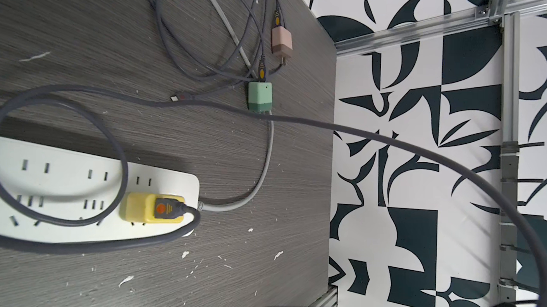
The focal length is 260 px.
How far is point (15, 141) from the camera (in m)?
0.186
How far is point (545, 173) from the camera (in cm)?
60.6
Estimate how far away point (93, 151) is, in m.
0.253
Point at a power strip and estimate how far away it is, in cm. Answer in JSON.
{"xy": [66, 183], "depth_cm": 21.2}
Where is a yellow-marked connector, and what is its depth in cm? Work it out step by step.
Location: (143, 207)
Edge pixels: (151, 222), (153, 193)
Apparent size = √((153 - 151)² + (222 - 193)²) = 29 px
Real size ≈ 2.5 cm
Distance from the camera = focal length · real size / apparent size = 260 · 2.5 / 29 = 22.4 cm
